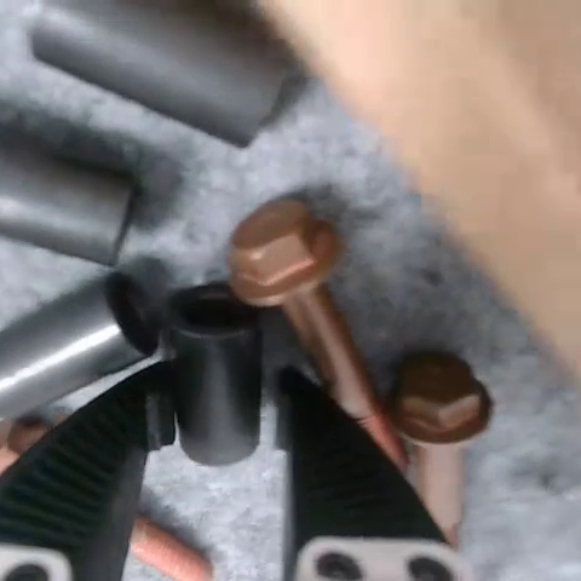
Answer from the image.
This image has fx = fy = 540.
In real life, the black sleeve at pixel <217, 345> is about 3.7 cm long.
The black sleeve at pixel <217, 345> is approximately 1.6 cm in width.
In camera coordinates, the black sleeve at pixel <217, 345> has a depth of 9.5 cm.
